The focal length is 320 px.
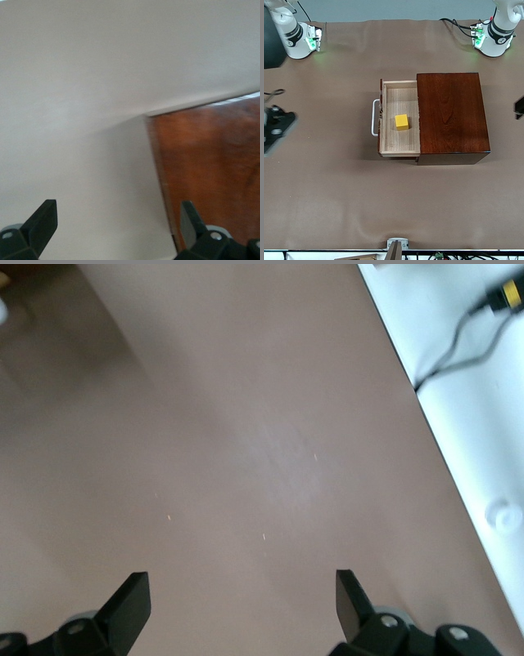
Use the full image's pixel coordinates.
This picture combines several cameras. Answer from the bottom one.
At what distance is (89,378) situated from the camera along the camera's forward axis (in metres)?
0.483

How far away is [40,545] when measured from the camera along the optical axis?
0.526 meters

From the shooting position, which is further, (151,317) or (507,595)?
(507,595)

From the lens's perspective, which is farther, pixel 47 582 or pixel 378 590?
pixel 378 590

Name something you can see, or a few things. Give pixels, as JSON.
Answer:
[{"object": "black cable", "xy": [469, 363]}]

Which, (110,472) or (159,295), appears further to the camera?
(110,472)

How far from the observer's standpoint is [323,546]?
603 millimetres

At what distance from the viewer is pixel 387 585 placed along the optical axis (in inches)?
25.27

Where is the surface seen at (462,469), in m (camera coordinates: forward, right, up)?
(0.595, 0.375, -0.015)

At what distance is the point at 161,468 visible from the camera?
0.529 metres

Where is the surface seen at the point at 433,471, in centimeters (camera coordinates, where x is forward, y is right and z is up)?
(60.1, 32.5, -2.0)

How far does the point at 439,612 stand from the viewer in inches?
26.52

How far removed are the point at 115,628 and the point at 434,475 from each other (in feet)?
2.032

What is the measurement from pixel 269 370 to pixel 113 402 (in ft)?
0.833

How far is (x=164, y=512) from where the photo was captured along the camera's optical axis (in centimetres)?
54.5

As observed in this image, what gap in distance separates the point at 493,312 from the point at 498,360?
0.260ft

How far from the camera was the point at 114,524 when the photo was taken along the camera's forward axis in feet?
1.760

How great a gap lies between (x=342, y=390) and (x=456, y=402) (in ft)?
0.692
